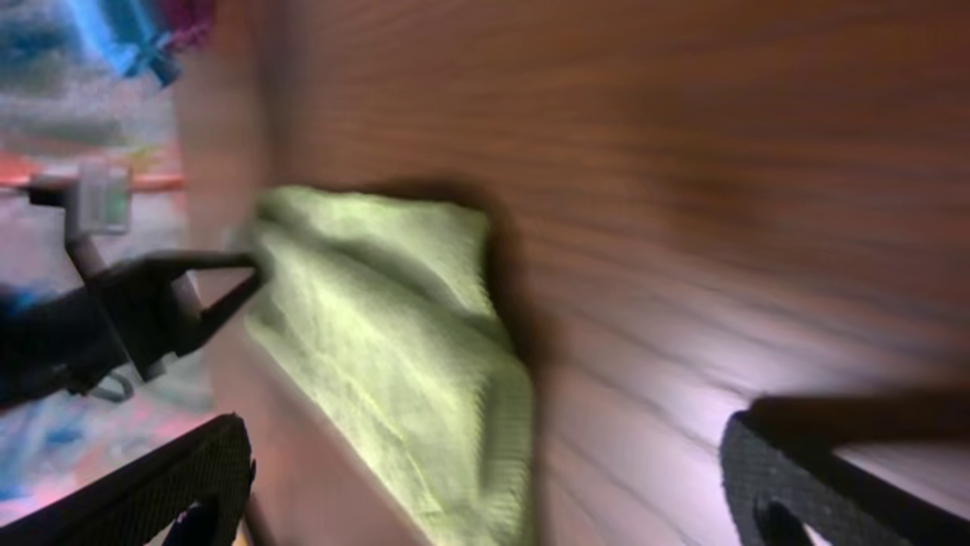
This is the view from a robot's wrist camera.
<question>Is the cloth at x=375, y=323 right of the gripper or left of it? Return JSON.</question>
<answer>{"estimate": "left"}</answer>
